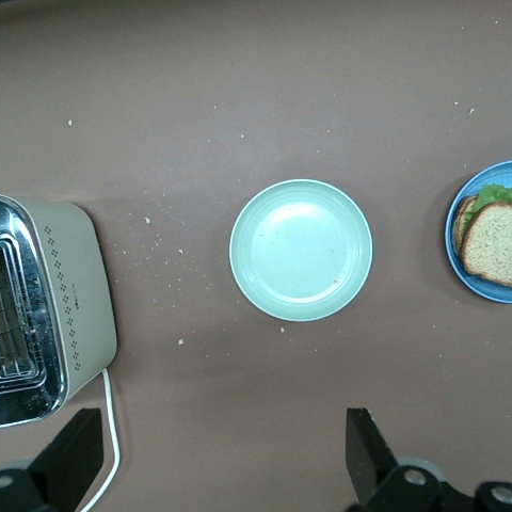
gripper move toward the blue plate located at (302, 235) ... right: 3.2 inches, then up: 2.4 inches, then forward: 17.2 inches
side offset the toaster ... left: 10.3 inches
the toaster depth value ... 18.1 inches
